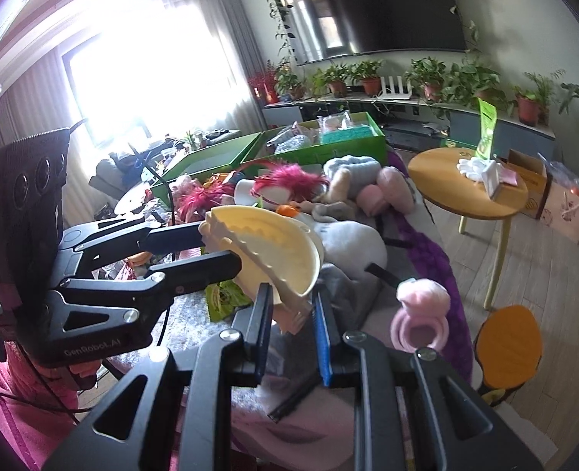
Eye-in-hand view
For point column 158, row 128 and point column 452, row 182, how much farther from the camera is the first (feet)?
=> 5.8
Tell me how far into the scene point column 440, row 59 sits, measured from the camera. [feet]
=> 3.1
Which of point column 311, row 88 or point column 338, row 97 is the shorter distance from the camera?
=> point column 338, row 97
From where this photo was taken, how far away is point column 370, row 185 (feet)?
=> 1.0
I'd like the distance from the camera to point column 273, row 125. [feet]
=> 8.5
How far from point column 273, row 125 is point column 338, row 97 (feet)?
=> 3.6
